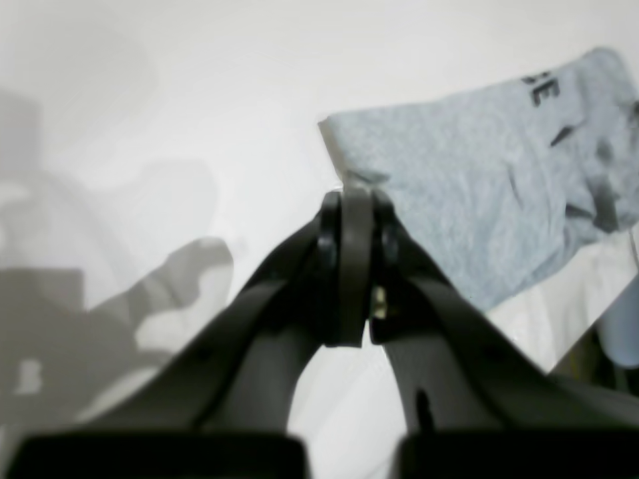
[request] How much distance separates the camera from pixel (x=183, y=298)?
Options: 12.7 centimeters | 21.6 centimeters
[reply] 21.6 centimeters
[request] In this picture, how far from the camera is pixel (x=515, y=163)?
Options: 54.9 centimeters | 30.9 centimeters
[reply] 30.9 centimeters
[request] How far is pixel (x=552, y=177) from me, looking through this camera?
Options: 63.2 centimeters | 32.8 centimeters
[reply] 32.8 centimeters
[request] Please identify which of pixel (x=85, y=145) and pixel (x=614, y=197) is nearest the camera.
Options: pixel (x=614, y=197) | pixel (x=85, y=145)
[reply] pixel (x=85, y=145)
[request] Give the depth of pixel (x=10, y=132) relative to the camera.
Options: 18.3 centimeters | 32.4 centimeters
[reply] 18.3 centimeters
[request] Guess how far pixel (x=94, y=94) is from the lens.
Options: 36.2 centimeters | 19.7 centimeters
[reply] 19.7 centimeters
